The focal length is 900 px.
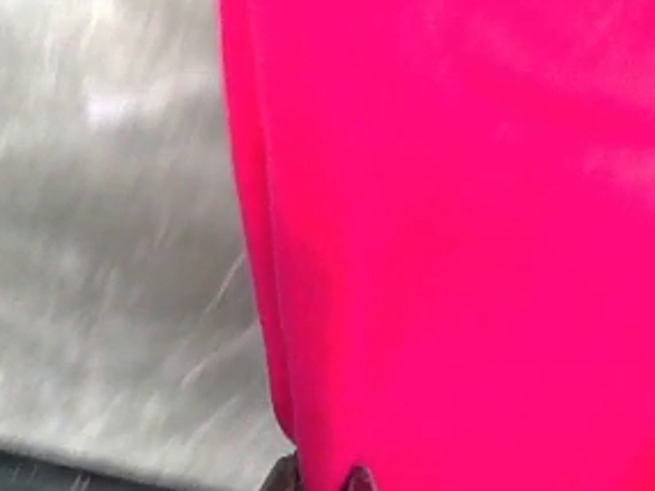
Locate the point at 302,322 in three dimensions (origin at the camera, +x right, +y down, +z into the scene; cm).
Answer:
(-0.7, 2.2, 25.0)

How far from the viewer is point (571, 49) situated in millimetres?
251

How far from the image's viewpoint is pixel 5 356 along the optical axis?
234 millimetres

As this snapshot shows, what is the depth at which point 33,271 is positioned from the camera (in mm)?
230

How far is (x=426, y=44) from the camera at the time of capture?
23.9 centimetres

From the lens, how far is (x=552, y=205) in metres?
0.264

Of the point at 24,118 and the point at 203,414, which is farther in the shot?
the point at 203,414

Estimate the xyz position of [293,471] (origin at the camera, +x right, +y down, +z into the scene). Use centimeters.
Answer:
(-0.5, 3.4, 13.3)

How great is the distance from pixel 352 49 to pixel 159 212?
6.4 cm

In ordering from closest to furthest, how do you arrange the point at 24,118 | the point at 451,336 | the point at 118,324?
the point at 24,118 → the point at 118,324 → the point at 451,336

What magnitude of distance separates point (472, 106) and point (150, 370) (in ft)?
0.370

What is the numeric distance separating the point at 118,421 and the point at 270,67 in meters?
0.104

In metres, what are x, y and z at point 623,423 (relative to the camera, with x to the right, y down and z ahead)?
(0.097, 0.058, 0.284)

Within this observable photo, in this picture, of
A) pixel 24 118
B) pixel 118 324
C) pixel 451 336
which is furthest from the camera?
pixel 451 336

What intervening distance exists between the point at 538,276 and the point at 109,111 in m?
0.131

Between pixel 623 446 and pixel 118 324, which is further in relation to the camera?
pixel 623 446

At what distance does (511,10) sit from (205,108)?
84mm

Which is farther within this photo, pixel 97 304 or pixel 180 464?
pixel 180 464

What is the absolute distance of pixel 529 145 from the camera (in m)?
0.256

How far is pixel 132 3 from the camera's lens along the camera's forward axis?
0.722 ft

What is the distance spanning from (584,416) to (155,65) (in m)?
0.168

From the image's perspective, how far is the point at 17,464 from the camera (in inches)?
9.53

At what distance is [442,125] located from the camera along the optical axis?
0.246 metres
